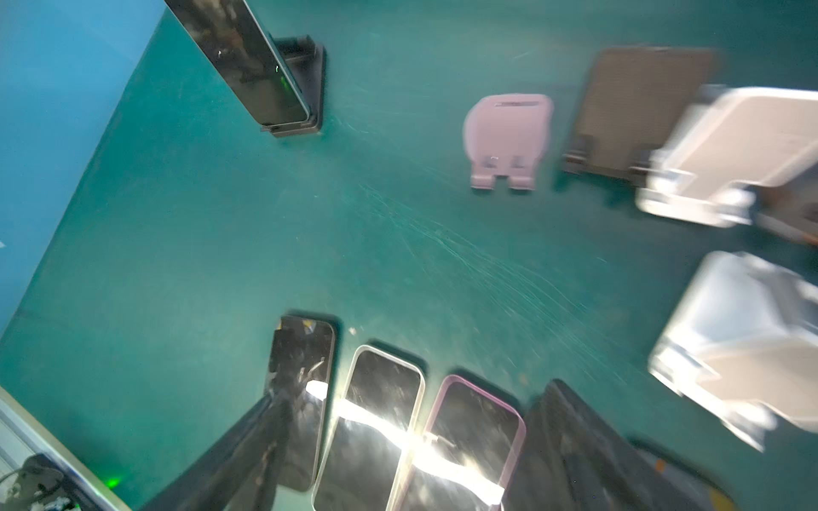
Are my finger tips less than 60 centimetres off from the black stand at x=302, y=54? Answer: Yes.
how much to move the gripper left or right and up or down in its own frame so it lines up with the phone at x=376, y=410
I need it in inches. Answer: 1.2 to the left, then 6.9 down
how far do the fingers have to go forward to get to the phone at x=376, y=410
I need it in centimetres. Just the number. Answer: 11.3
